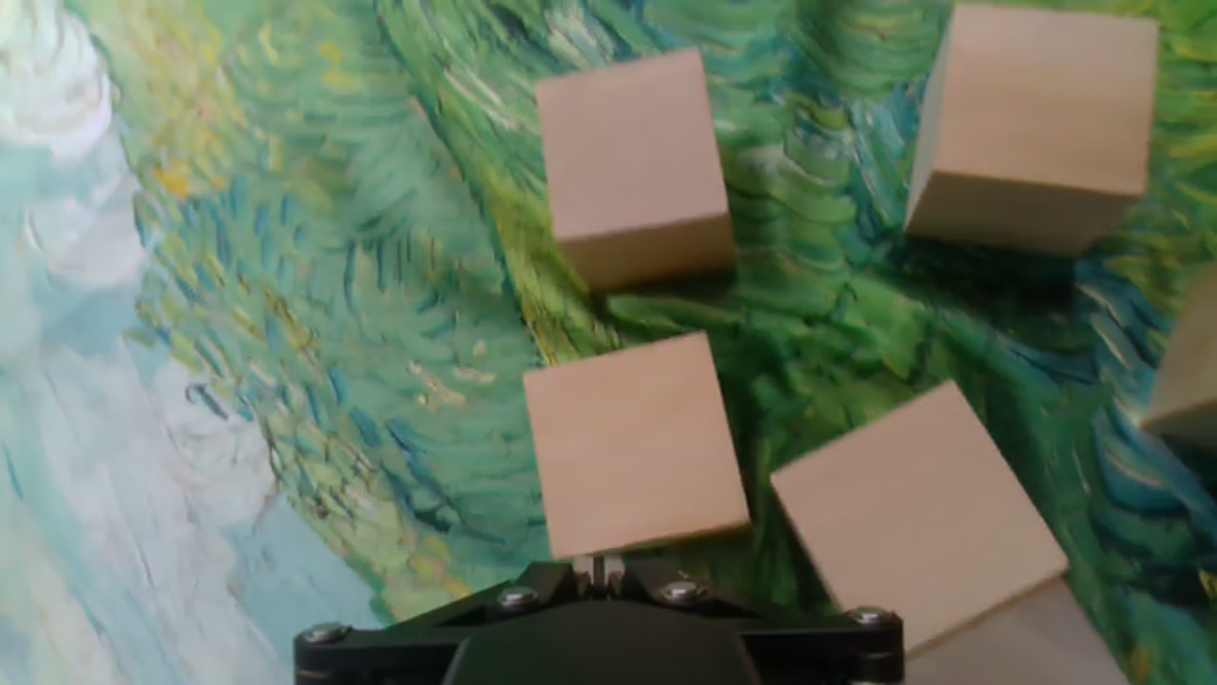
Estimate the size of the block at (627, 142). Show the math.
Physical size ≈ 7.8 cm
Endpoints: (614, 67), (651, 281)
Size in the image = √((651 − 614)² + (281 − 67)²) = 217 px
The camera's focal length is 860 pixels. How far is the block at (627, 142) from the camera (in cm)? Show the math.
Distance = focal length × physical size / size in the image = 860 × 7.8 / 217 = 30.9 cm
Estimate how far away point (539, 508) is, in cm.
32.1
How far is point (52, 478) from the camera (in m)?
0.360
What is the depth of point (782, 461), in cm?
30.8
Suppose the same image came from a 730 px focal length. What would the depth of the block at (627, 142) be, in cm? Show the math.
Distance = focal length × physical size / size in the image = 730 × 7.8 / 217 = 26.2 cm
